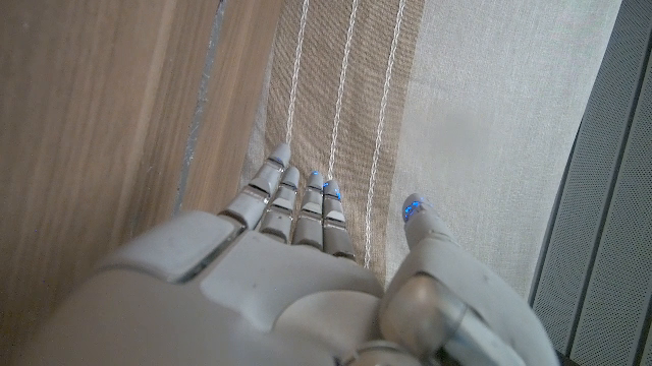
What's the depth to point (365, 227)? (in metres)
About 0.569 m
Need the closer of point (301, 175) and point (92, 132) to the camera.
Point (92, 132)
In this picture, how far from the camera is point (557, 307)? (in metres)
About 1.077 m
